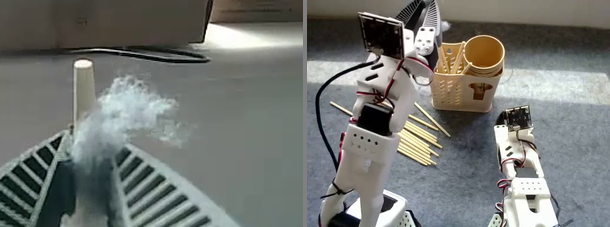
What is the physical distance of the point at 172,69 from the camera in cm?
40.7

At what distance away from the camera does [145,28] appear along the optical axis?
38.4 centimetres

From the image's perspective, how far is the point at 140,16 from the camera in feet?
1.241

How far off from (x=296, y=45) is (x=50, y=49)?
199 mm

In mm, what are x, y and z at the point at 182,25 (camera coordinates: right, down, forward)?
(23, -65, 391)

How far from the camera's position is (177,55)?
1.295 feet

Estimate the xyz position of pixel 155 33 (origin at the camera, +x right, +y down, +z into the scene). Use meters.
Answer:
(0.003, -0.059, 0.388)

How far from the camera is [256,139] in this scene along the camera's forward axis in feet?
1.590

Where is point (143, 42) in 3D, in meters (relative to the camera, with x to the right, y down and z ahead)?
(-0.006, -0.052, 0.390)

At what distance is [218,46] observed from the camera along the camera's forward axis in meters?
0.420

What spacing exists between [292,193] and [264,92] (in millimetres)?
119

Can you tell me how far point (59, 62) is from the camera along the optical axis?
14.64 inches

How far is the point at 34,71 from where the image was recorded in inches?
14.48

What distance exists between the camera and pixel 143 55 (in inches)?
15.24
